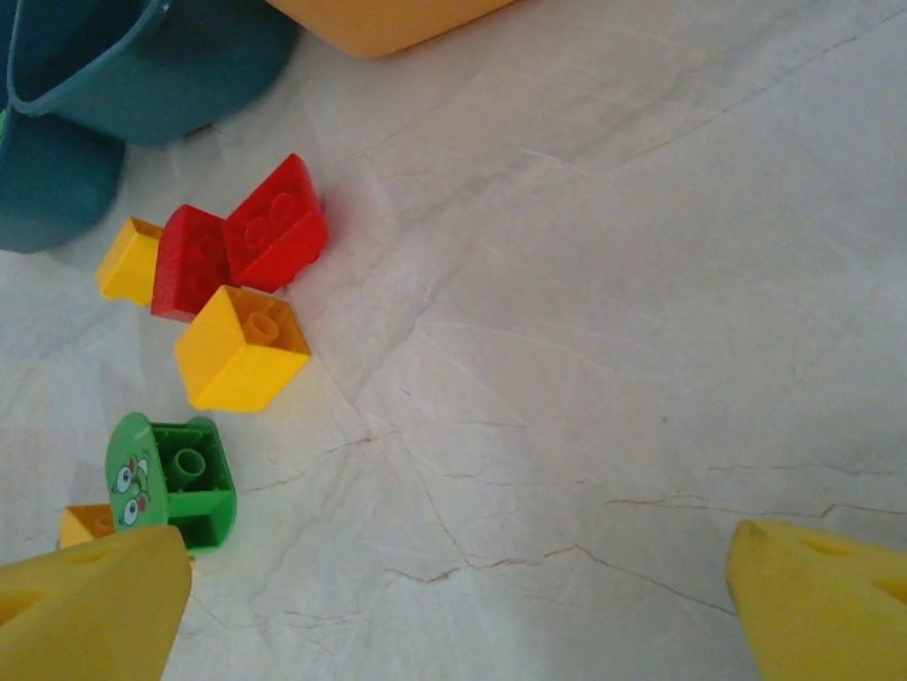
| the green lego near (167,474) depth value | 0.23 m |
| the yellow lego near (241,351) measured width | 0.05 m |
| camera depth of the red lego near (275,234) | 0.21 m |
